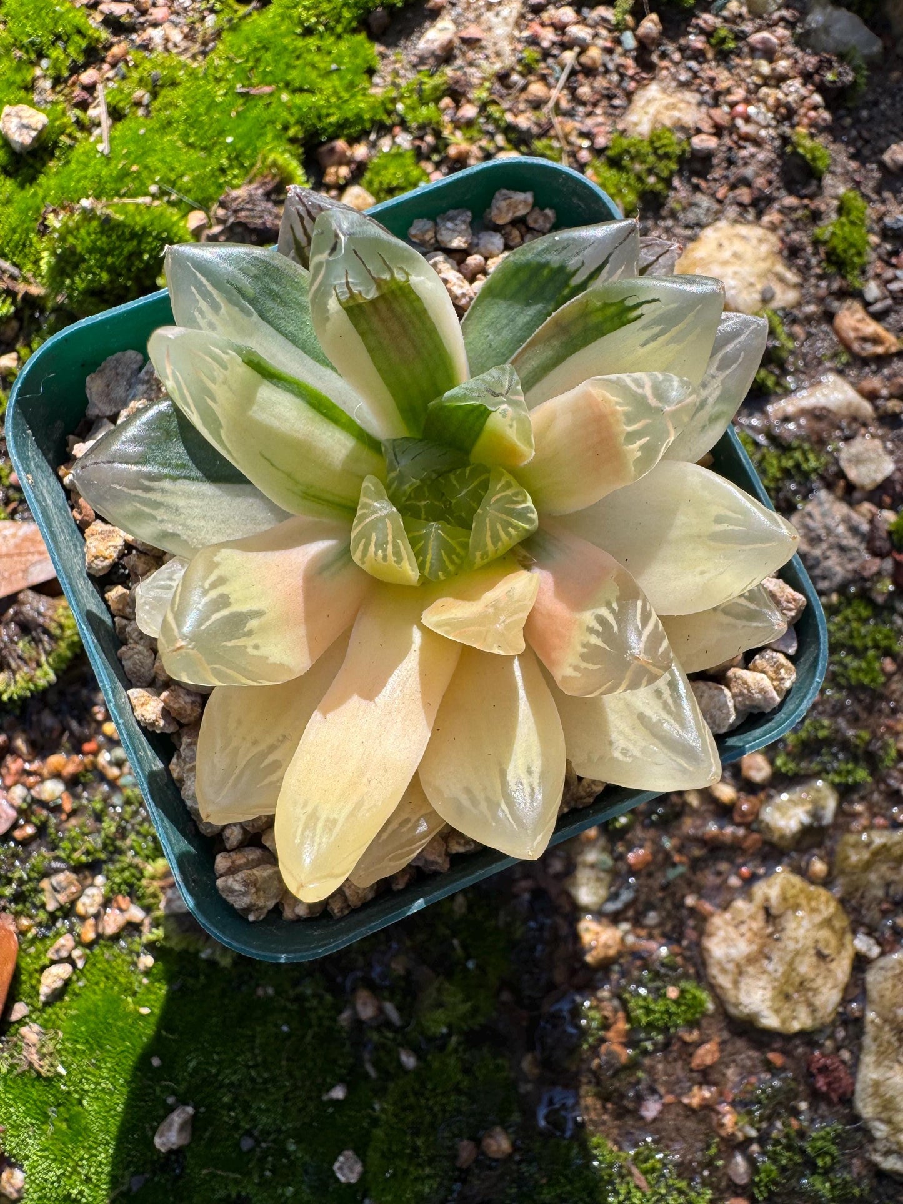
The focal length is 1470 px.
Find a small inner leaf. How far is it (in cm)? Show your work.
Location: (382, 538)
Edge pixels: (364, 478), (397, 584)
Apparent size = sqrt((397 - 364)^2 + (584 - 478)^2) = 111 px
True size ≈ 1.2 cm
Depth = focal length * true size / apparent size = 1470 * 1.2 / 111 = 15.9 cm
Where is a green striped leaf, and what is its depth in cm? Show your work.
Location: (266, 423)
Edge pixels: (150, 336), (358, 490)
Apparent size = sqrt((358 - 150)^2 + (490 - 336)^2) = 259 px
True size ≈ 2.9 cm
Depth = focal length * true size / apparent size = 1470 * 2.9 / 259 = 16.5 cm
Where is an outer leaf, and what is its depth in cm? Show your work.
Location: (360, 743)
Edge pixels: (297, 895), (418, 593)
Apparent size = sqrt((418 - 297)^2 + (895 - 593)^2) = 325 px
True size ≈ 3.6 cm
Depth = focal length * true size / apparent size = 1470 * 3.6 / 325 = 16.3 cm
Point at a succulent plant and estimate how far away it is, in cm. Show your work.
Location: (436, 530)
Edge pixels: (137, 616), (725, 428)
Apparent size = sqrt((725 - 137)^2 + (616 - 428)^2) = 617 px
True size ≈ 7.0 cm
Depth = focal length * true size / apparent size = 1470 * 7.0 / 617 = 16.7 cm
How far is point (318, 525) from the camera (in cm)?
17.4
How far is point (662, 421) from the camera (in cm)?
15.6
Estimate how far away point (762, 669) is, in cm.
20.5
